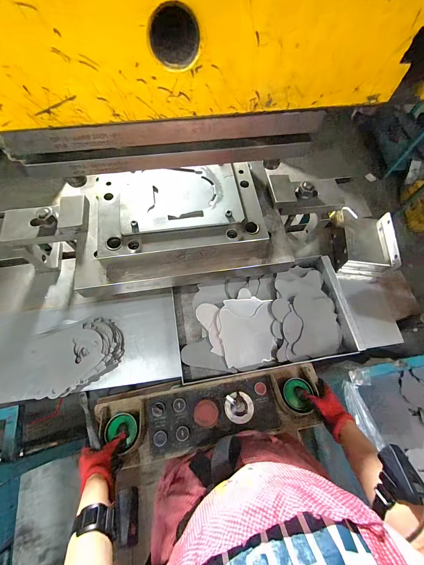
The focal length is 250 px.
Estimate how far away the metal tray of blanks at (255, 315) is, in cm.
58.1
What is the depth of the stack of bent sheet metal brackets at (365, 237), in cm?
67.4
